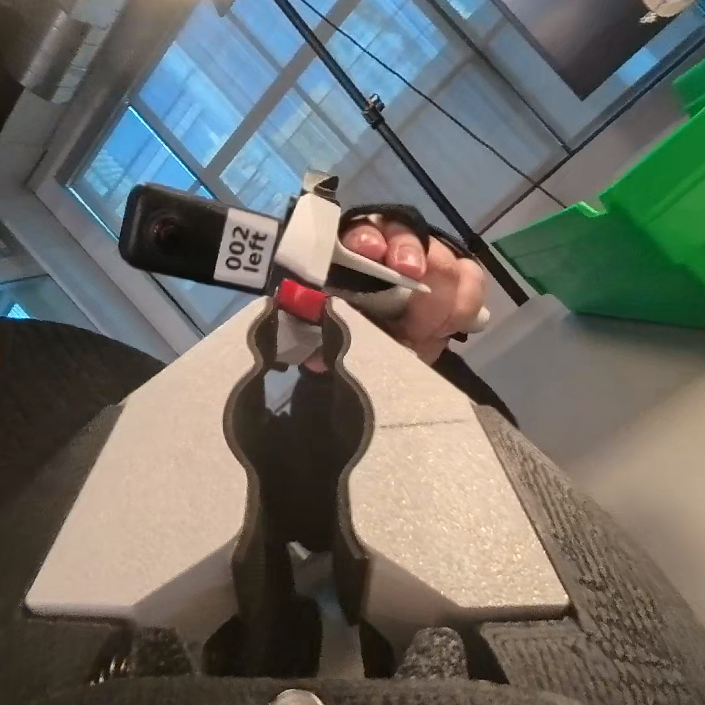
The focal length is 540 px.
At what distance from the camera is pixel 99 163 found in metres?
3.359

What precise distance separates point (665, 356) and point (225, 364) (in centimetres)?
30.7

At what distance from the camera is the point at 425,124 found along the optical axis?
2.847 m

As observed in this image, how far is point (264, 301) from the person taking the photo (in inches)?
4.97

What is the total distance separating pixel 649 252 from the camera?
0.286m

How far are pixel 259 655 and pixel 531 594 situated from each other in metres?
0.287

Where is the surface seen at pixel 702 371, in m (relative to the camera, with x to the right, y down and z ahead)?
(0.173, 0.009, 0.291)

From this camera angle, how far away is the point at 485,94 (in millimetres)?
2747

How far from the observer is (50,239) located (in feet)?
10.610

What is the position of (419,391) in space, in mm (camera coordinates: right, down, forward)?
(12, 7, 101)

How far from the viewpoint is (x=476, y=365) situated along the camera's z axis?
65.2 centimetres

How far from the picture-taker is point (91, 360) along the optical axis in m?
0.394

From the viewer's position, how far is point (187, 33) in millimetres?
2994

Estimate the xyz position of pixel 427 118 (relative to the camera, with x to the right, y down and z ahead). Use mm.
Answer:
(367, -1221, 2839)
